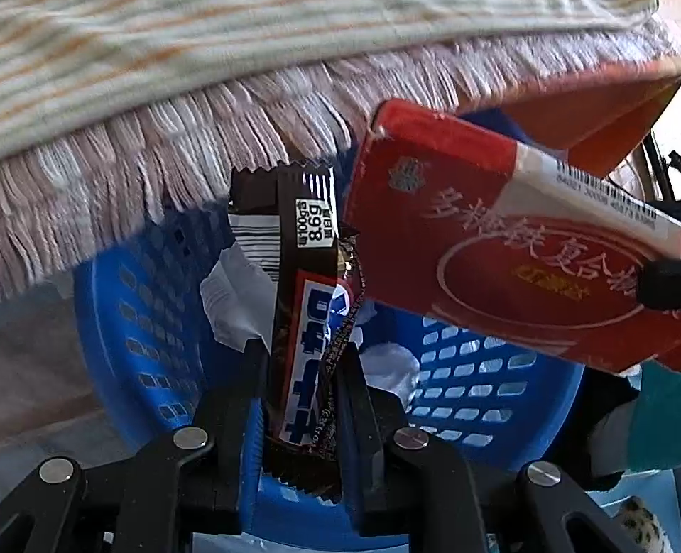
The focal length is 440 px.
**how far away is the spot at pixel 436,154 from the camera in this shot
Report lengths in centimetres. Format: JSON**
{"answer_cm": 10.3}

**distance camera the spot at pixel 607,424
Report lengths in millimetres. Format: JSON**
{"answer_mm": 384}

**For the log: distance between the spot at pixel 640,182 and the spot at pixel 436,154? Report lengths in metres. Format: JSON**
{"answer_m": 0.753}

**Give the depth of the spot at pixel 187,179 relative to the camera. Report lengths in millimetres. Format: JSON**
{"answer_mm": 116}

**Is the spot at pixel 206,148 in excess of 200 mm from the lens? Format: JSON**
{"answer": false}

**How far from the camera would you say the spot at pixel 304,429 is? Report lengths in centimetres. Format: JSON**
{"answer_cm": 10.1}

